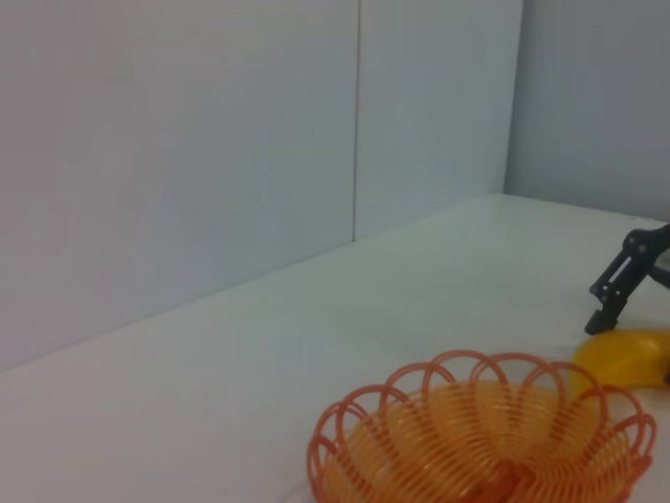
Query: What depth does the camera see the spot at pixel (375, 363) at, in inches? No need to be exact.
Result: 17
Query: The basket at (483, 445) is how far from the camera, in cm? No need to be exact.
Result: 33
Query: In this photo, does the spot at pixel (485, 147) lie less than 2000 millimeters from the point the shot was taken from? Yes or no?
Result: Yes.
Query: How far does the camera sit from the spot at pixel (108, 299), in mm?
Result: 467
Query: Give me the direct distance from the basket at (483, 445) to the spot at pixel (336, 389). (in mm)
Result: 110
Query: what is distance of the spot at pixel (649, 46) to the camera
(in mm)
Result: 751
